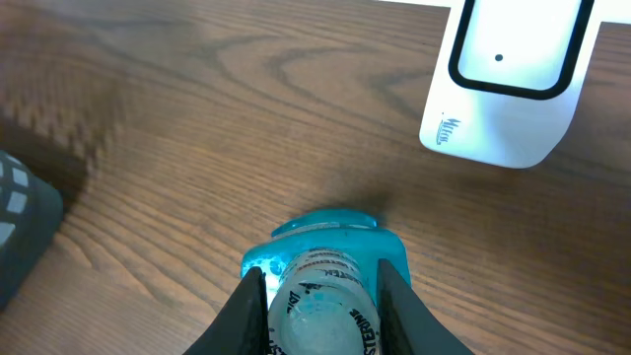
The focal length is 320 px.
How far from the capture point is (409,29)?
31.8 cm

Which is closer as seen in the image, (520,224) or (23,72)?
(520,224)

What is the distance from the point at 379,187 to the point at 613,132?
0.608 feet

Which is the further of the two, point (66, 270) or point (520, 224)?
point (66, 270)

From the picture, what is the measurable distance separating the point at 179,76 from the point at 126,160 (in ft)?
0.356

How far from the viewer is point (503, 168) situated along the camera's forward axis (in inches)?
10.00

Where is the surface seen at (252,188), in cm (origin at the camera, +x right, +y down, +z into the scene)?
(-5.4, 1.2, 29.1)

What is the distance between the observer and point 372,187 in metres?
0.269

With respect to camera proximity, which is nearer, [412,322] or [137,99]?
[412,322]

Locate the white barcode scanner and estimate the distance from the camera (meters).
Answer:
(508,80), 0.205 meters

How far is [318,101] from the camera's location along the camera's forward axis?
310 mm

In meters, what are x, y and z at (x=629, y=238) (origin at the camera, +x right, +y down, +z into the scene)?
(0.221, 0.043, 0.221)

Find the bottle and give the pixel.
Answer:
[325, 246]

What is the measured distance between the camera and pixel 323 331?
0.067 meters

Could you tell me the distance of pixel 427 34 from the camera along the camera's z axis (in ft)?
1.024

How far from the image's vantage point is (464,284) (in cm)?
23.1

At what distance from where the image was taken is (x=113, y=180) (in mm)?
324

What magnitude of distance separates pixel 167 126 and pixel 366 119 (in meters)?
0.207

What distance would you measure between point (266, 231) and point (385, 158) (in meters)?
0.120
